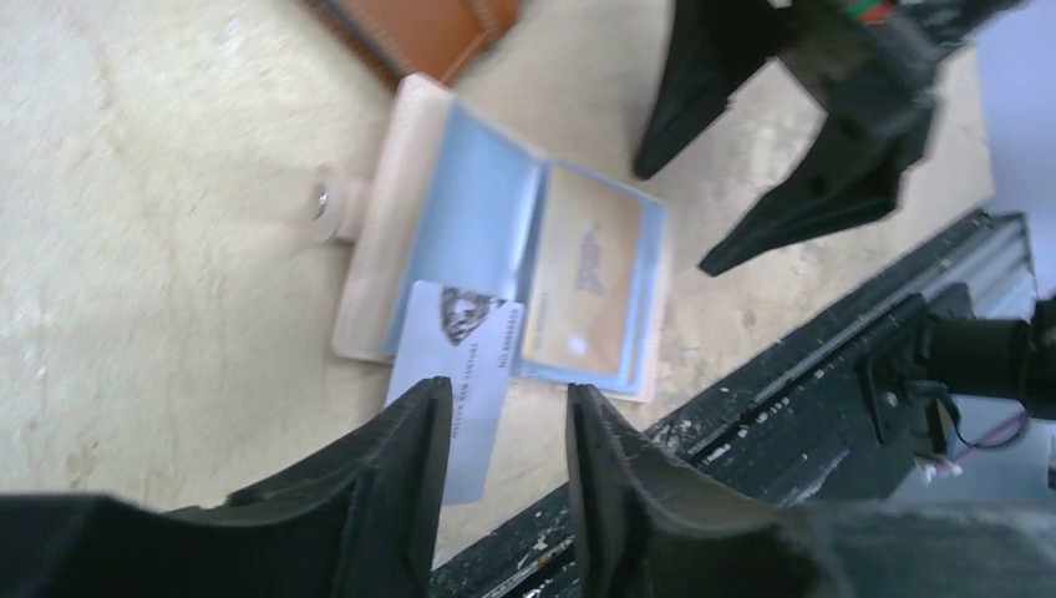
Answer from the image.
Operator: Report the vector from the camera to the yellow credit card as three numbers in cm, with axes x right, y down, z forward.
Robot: (1.8, 0.9, 23.8)
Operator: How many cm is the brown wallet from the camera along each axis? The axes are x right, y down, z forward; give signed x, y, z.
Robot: (-4.4, -9.6, 19.1)
